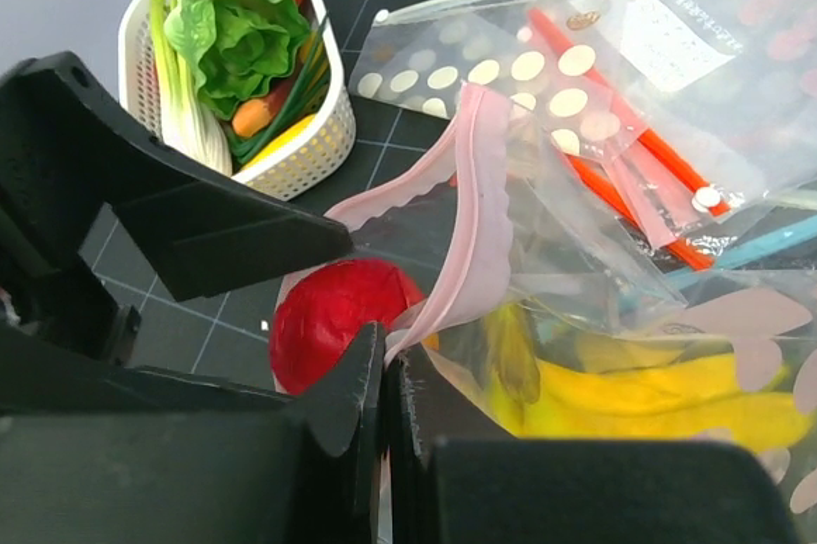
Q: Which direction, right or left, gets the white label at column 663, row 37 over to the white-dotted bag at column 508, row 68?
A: left
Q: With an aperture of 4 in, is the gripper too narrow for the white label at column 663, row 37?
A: no
